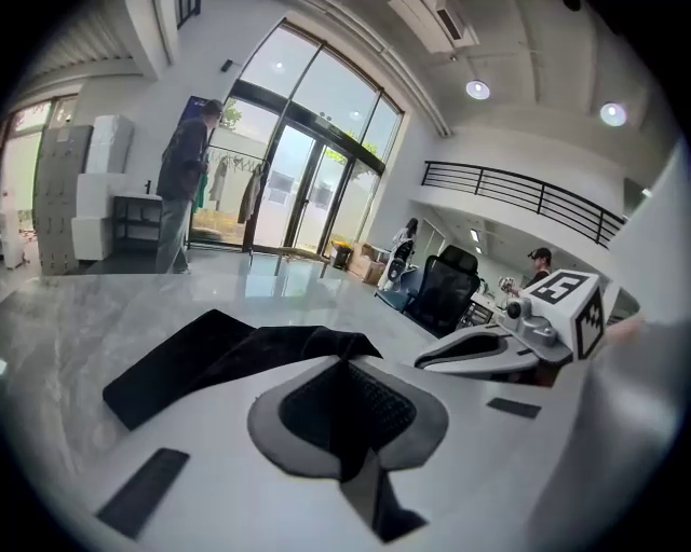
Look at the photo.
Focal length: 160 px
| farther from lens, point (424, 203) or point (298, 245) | Point (424, 203). |
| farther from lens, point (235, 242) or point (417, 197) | Point (417, 197). |
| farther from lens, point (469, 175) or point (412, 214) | Point (412, 214). |
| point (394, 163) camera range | 3.39 m. |
